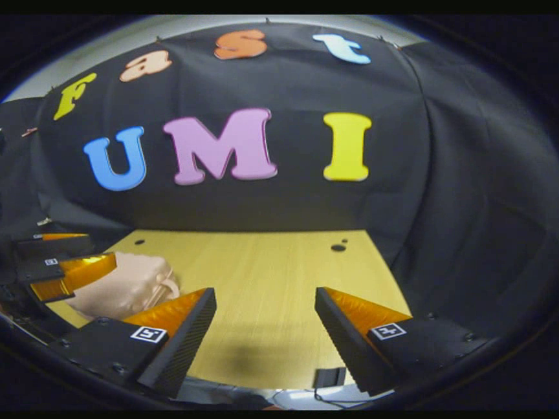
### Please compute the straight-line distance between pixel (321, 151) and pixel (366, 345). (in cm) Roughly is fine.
Approx. 61 centimeters.

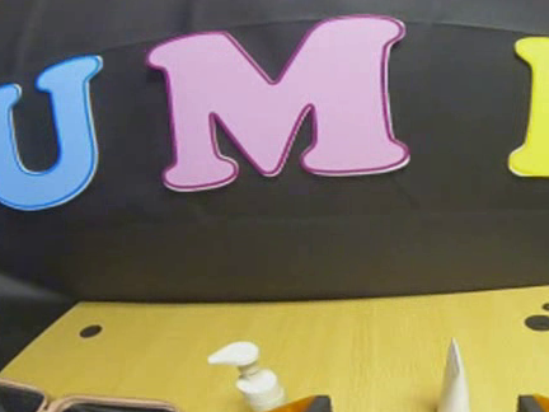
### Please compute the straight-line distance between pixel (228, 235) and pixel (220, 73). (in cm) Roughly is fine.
Approx. 29 centimeters.

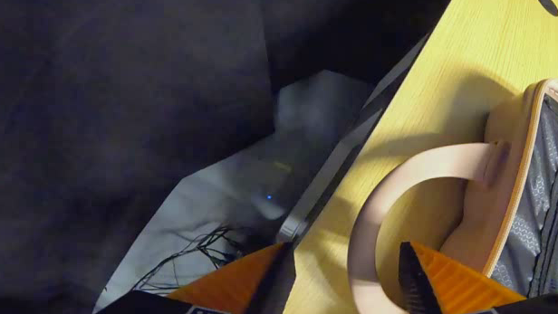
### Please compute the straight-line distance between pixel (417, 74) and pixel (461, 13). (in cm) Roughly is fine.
Approx. 11 centimeters.

